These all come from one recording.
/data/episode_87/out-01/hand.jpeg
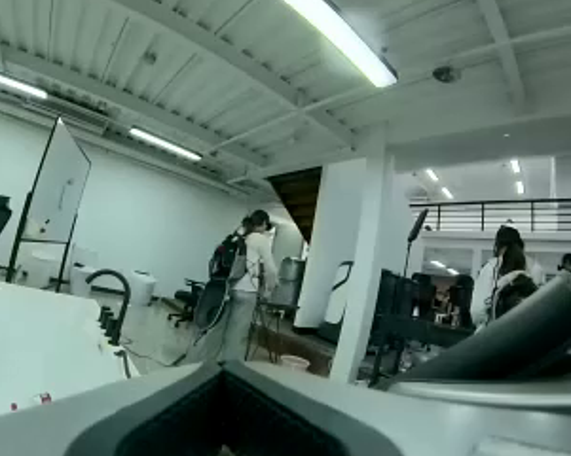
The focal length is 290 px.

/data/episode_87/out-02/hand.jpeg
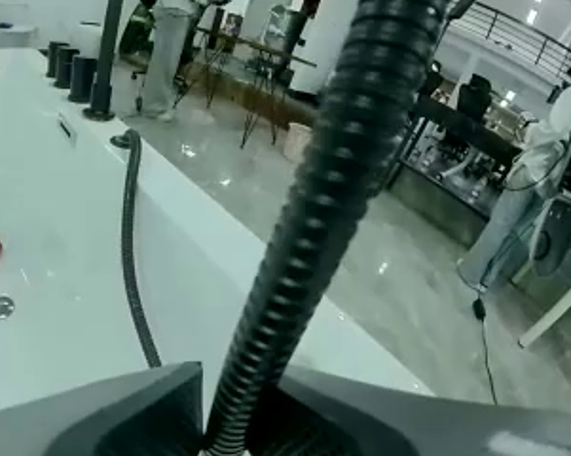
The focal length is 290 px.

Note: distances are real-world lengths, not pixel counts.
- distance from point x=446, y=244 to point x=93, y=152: 266 cm
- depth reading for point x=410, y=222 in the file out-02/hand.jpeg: 245 cm
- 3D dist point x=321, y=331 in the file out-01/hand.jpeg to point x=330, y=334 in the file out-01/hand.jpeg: 16 cm
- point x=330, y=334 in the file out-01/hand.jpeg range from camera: 366 cm
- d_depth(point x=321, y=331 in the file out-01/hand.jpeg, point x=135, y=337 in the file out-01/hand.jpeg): 110 cm
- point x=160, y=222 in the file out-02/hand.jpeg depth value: 29 cm
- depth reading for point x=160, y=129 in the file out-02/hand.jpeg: 189 cm
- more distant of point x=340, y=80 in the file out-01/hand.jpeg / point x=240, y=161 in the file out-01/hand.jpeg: Point x=240, y=161 in the file out-01/hand.jpeg
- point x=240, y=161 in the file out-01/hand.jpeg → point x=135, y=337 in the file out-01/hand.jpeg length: 329 cm
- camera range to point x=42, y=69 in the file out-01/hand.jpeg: 238 cm
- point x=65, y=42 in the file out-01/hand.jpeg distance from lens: 218 cm
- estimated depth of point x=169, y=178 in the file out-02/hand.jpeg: 34 cm
